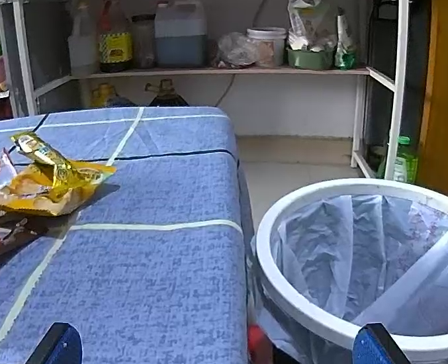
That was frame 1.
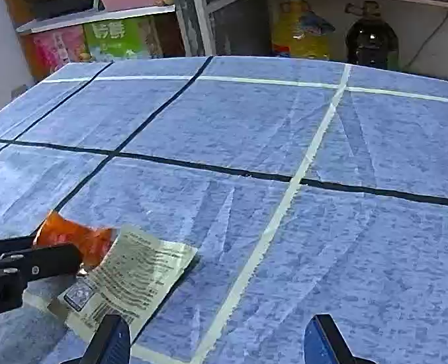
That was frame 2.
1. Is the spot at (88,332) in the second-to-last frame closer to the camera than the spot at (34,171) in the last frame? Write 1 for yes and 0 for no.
1
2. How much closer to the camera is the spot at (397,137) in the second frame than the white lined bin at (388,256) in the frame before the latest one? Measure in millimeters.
125
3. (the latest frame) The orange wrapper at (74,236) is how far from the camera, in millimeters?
250
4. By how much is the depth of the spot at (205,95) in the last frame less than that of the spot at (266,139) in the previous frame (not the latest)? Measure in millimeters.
1082
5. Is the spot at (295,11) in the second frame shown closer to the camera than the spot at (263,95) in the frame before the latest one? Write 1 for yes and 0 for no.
1
